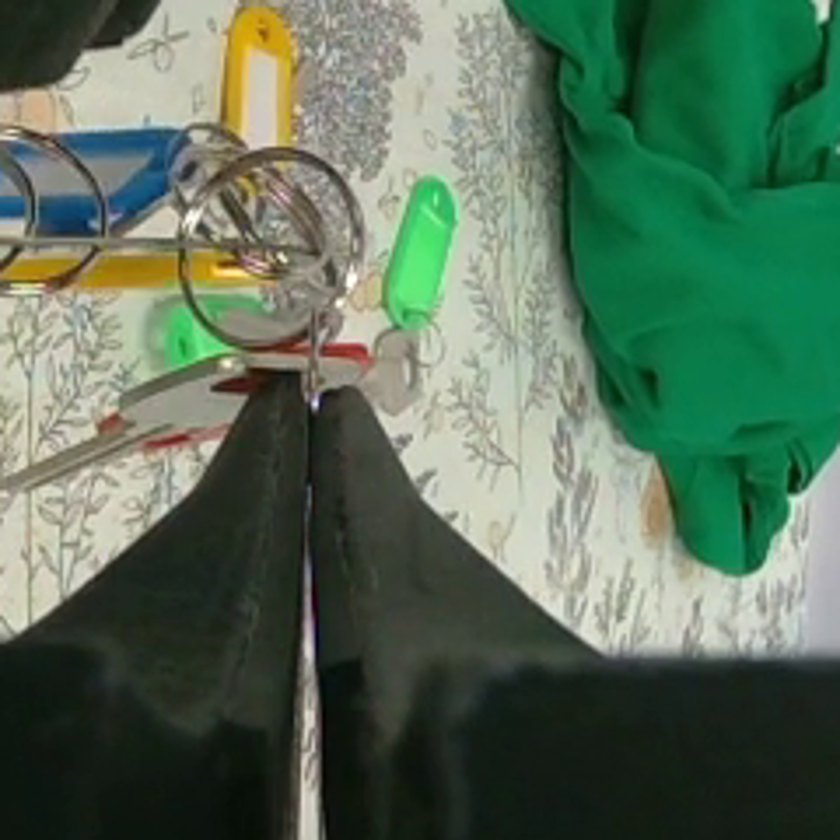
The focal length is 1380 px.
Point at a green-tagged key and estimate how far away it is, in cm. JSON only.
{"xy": [432, 215], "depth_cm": 41.5}
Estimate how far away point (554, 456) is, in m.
0.481
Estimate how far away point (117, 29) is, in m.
0.162
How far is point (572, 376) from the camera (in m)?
0.489
